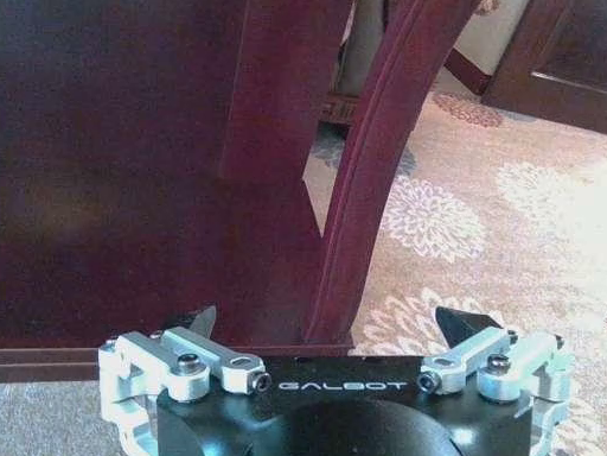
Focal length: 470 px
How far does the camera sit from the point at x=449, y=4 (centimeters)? 44.5
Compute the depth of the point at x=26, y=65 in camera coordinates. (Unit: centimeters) 75.0
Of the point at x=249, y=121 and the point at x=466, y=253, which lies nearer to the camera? point at x=249, y=121
